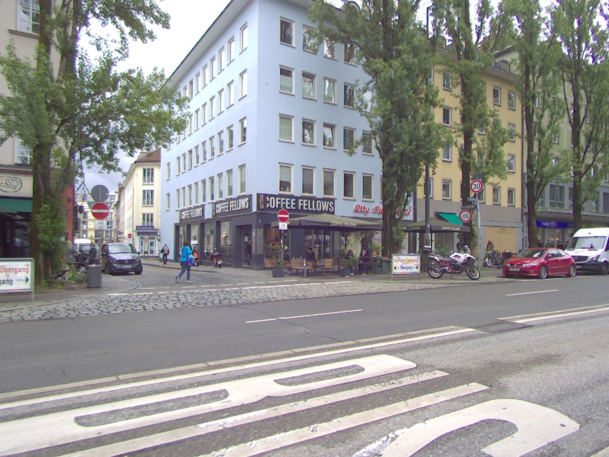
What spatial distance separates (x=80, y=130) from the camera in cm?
1427

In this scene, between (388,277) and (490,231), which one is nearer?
(388,277)

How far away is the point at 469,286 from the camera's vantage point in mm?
14460

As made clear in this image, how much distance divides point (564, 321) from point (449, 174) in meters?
28.8

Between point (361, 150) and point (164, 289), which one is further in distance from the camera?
point (361, 150)

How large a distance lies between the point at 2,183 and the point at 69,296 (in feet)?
34.4

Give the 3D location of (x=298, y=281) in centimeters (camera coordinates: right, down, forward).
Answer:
(-23, 189, 1526)

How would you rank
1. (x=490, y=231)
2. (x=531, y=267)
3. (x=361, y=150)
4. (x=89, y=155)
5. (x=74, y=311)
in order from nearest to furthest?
(x=74, y=311) < (x=89, y=155) < (x=531, y=267) < (x=361, y=150) < (x=490, y=231)

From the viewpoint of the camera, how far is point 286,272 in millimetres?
19685

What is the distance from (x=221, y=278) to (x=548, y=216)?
37543 mm

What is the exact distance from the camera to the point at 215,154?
97.2ft

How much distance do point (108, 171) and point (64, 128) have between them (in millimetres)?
2274

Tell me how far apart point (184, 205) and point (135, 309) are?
2694cm

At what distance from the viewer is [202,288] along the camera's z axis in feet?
41.6

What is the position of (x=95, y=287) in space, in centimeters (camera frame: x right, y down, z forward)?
(-706, 191, 1340)

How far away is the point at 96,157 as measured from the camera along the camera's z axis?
1627 cm

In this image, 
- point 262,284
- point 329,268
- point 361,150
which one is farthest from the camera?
point 361,150

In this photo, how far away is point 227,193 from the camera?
28162 mm

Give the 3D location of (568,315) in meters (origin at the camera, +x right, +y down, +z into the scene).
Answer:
(4.90, 1.56, 7.95)

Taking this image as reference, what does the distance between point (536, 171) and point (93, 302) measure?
28915mm

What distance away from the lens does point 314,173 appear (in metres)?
26.8

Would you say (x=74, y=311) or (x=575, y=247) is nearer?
(x=74, y=311)

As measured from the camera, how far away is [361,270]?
20311mm
